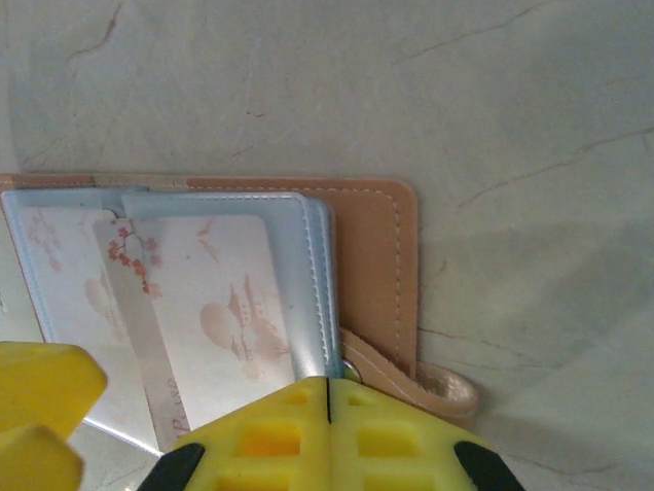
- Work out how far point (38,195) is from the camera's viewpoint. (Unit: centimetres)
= 12.9
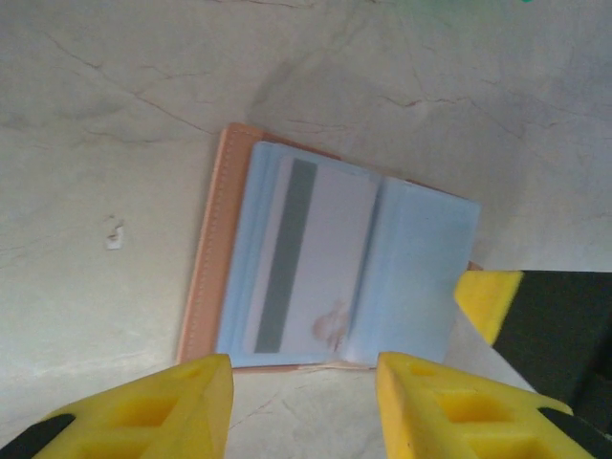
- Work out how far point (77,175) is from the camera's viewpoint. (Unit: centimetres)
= 13.1
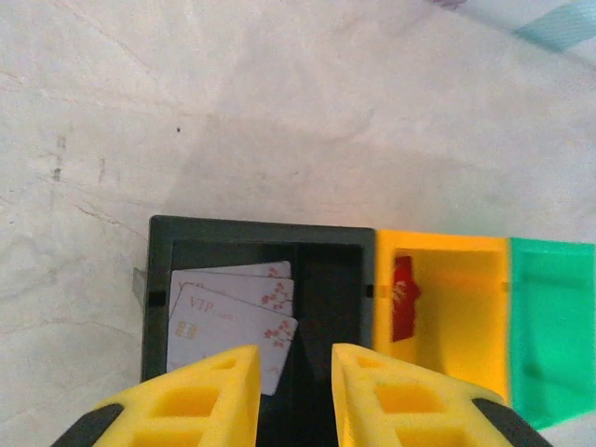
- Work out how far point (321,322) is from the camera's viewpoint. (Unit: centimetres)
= 23.4
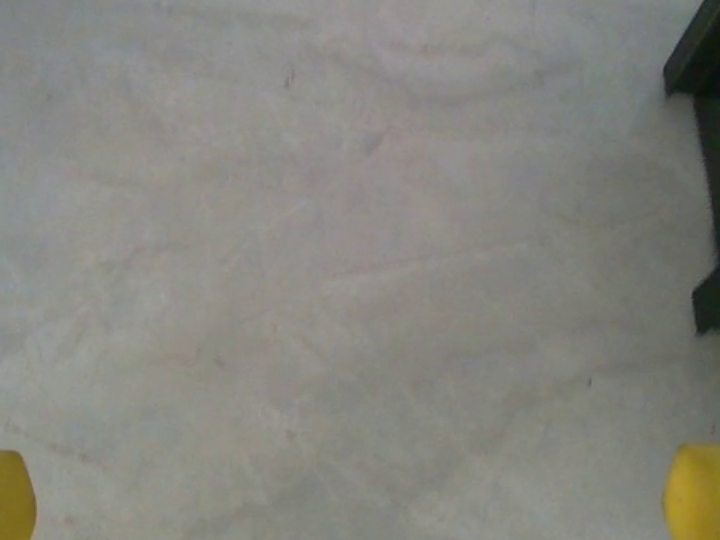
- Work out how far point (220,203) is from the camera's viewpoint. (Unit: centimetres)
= 19.9
